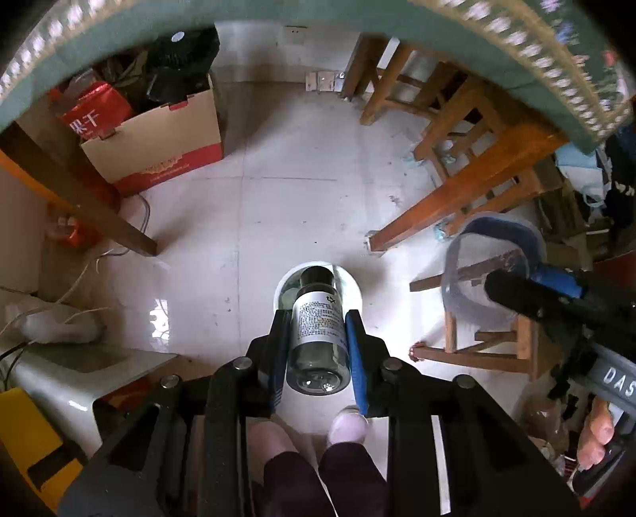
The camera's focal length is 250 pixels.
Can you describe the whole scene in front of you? You are holding a bottle with a printed label in a black gripper, above a pale floor where someone's feet can be seen. Wooden furniture stands to the right, and an open cardboard box with red on it sits at the upper left. A green patterned cloth hangs across the top of the view, and a hand holds a black device at the right.
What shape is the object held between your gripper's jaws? It is roughly cylindrical.
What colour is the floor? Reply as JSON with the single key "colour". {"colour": "white"}
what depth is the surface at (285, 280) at around 18.6 inches
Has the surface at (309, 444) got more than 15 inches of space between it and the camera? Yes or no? yes
